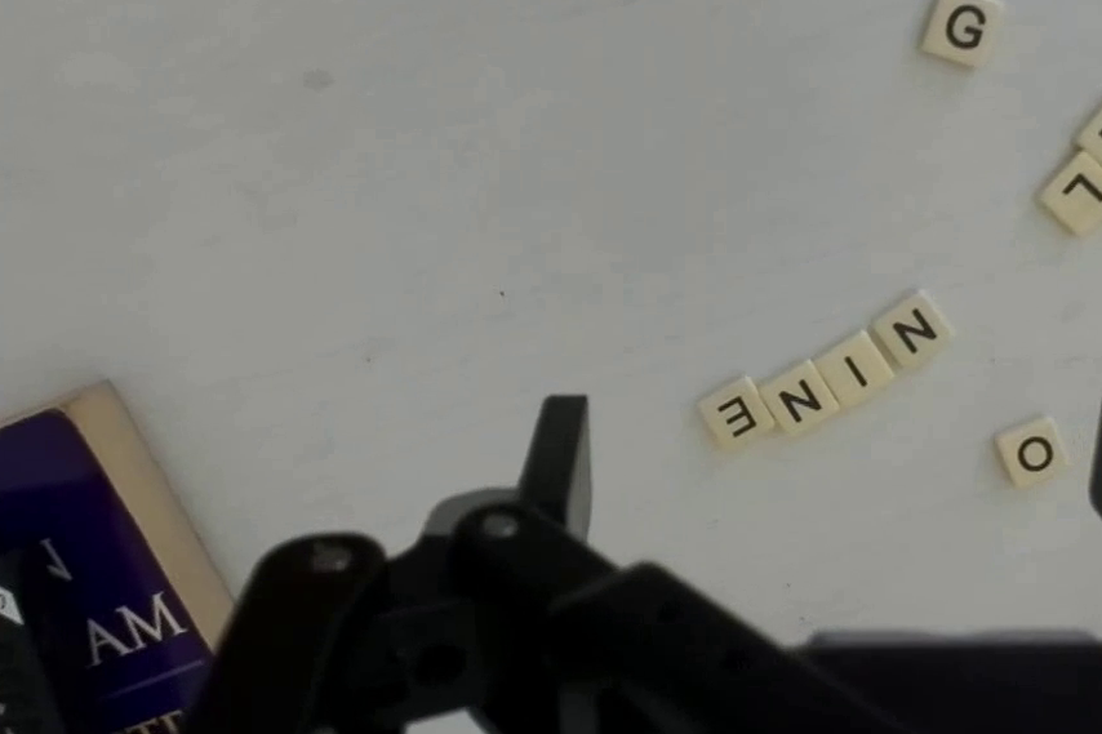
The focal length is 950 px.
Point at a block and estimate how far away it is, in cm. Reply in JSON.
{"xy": [959, 38], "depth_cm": 26.4}
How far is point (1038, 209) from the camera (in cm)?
27.9
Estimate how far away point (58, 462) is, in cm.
26.1
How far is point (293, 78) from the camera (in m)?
0.267
